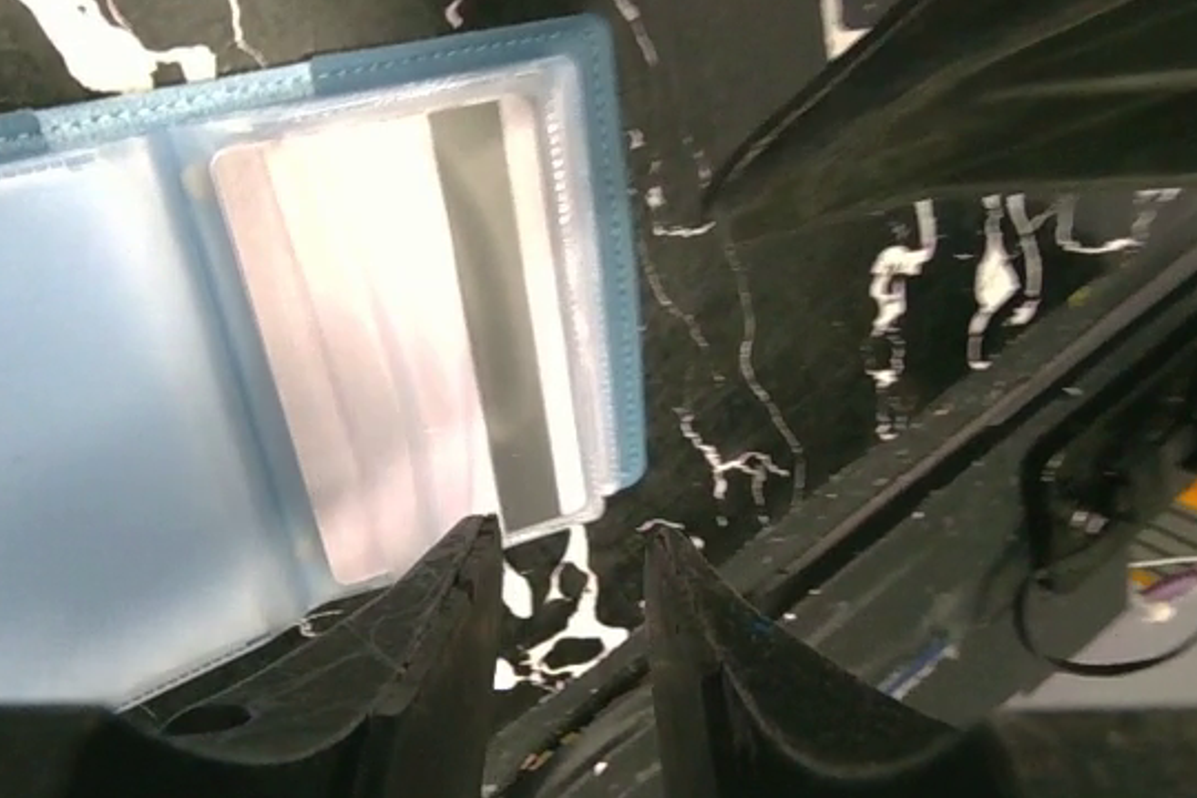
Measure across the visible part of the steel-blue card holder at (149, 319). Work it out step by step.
Physical size ≈ 10.3 cm
Endpoints: (111, 101), (209, 662)
Size in the image = √((209 − 111)² + (662 − 101)²) = 569 px
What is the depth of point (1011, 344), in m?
0.29
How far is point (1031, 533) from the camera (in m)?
0.34
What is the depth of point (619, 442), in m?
0.22
